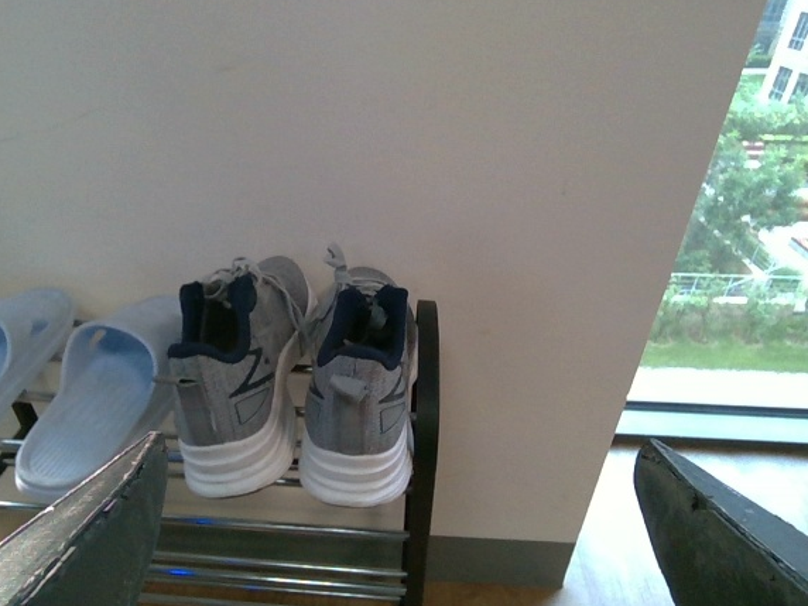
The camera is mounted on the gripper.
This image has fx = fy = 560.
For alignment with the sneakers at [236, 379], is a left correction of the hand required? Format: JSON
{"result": true}
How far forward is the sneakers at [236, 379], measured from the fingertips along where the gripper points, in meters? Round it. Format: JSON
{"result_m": 0.25}
